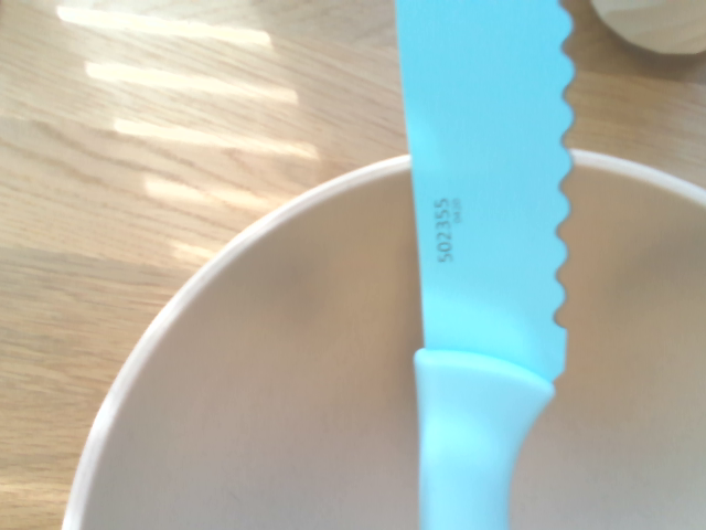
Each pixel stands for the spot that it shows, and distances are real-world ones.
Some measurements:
distance from point (x=439, y=261) to point (x=270, y=370) is roughly 2.6 in
Point (x=439, y=261) appears at a camera distance of 6.3 in.
Comparing point (x=270, y=370) and point (x=153, y=182), the more distant object is point (x=153, y=182).
From where the picture was taken, point (x=677, y=424) is about 8.1 in away.
